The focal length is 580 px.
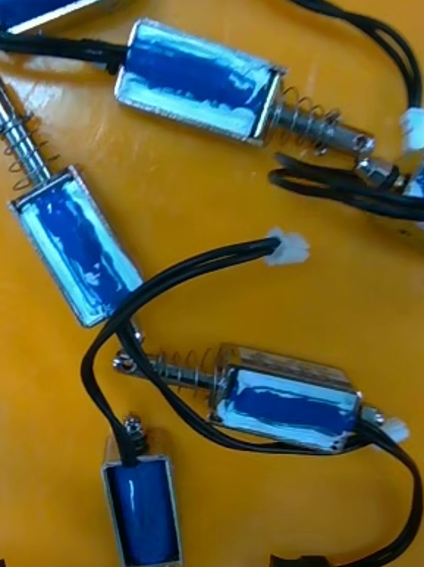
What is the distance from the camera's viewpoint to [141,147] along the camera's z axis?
0.12 metres

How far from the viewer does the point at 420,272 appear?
0.448 feet

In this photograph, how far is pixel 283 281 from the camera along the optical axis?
0.438 feet

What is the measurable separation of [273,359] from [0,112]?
78mm

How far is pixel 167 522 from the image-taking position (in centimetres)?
13.0

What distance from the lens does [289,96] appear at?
0.12 m

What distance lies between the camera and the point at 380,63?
0.13 m

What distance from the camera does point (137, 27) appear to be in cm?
10.6

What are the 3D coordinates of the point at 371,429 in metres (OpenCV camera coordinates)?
(0.035, 0.032, 0.129)

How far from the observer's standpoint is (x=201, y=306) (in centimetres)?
13.2

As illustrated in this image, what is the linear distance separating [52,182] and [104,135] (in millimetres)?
19

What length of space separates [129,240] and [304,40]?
55 millimetres

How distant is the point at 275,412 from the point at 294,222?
0.136ft

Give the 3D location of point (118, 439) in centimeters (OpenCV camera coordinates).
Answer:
(-2.1, 3.5, 12.5)

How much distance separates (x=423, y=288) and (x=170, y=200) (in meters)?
0.06

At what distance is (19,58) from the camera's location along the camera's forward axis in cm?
11.7

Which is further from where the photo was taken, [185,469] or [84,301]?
[185,469]

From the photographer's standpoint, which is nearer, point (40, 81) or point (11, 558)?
point (40, 81)

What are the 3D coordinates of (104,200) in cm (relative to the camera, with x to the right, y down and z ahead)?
(-2.3, -1.8, 12.5)

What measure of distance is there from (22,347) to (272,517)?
76mm

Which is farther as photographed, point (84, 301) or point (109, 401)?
point (109, 401)
